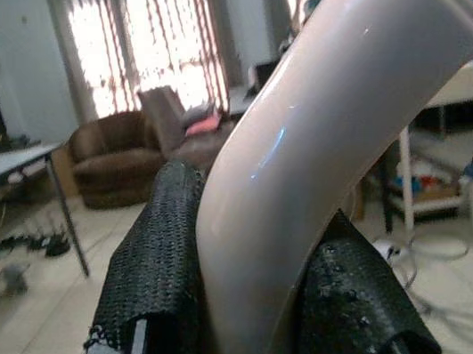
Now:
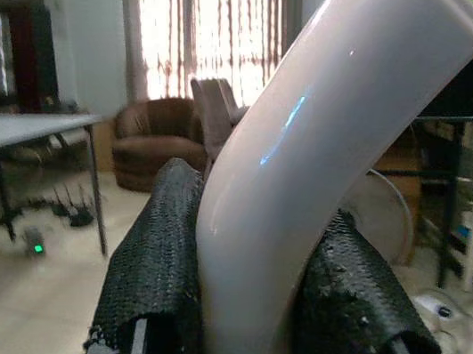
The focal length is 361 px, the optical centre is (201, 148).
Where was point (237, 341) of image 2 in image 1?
moved
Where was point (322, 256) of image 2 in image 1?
on the gripper
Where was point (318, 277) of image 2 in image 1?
on the gripper
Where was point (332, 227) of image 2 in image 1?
on the gripper
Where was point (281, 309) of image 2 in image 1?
on the gripper
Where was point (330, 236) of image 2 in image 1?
on the gripper
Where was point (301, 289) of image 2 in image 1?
on the gripper
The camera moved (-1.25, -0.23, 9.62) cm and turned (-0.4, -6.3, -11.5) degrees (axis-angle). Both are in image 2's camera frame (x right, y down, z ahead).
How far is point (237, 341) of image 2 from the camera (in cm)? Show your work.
Match in image 1: it moved, so can't triangulate
Depth ≈ 6.6 cm
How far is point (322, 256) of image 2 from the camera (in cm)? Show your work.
Match in image 1: it moves with the camera, so can't triangulate
Depth ≈ 6.0 cm
